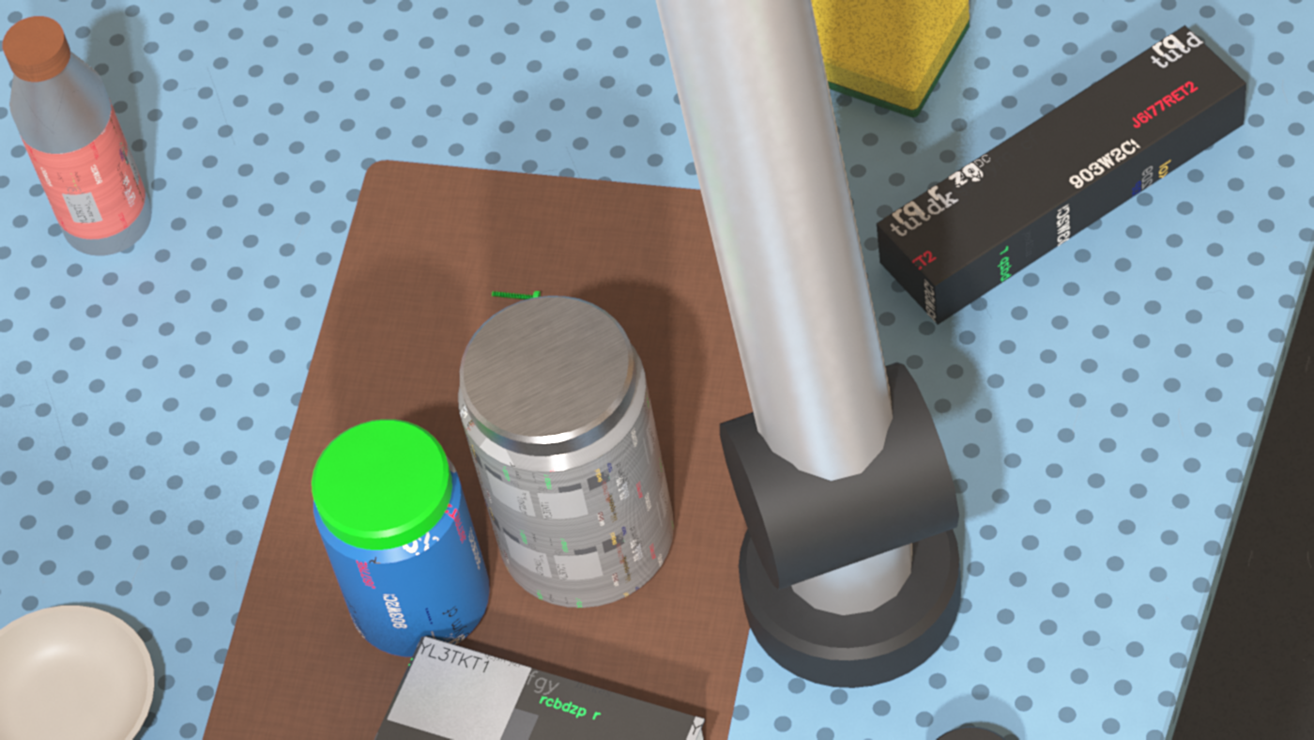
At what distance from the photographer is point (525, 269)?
171.0 centimetres

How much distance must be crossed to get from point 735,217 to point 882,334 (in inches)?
12.08

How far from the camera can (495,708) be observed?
5.052ft

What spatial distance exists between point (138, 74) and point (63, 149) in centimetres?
14.7

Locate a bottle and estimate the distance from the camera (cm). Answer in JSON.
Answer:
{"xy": [74, 140], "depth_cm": 166.4}

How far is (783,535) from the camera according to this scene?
4.796 ft

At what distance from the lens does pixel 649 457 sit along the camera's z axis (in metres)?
1.535

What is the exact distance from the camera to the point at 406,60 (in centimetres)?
179.1

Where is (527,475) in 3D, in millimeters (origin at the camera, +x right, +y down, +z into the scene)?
(-56, 46, 1498)

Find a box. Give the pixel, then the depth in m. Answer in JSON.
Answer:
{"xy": [1061, 174], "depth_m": 1.663}

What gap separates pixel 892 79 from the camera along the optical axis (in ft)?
5.639

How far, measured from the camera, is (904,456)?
1464mm

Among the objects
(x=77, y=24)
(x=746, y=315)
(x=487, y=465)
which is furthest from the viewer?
(x=77, y=24)

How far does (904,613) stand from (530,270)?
11.38 inches

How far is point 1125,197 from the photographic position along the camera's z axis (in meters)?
1.690

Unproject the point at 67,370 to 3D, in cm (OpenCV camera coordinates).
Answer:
(-29.4, 0.0, 170.6)

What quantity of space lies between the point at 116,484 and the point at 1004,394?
17.03 inches

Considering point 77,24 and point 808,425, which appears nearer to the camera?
point 808,425

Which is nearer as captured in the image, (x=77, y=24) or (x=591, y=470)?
(x=591, y=470)
